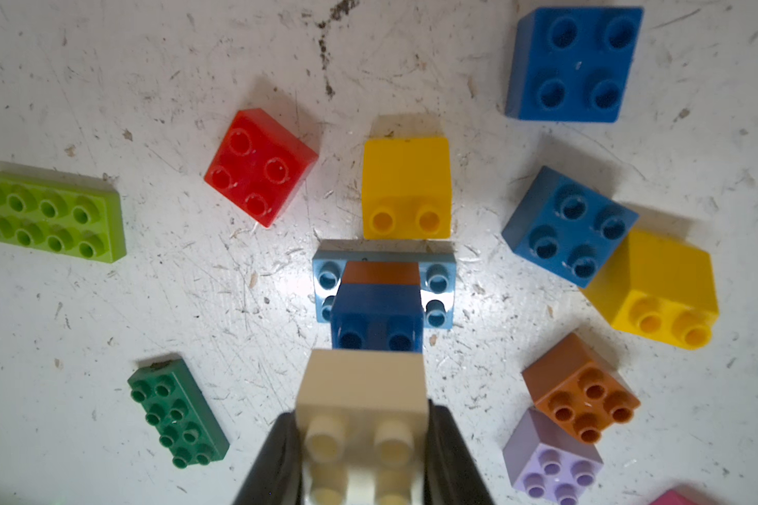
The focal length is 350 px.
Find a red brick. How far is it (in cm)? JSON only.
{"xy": [259, 166], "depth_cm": 13.6}
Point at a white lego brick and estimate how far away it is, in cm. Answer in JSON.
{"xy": [364, 394], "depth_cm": 7.8}
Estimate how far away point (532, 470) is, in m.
0.169
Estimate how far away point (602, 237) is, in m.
0.130
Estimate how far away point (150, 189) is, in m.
0.165
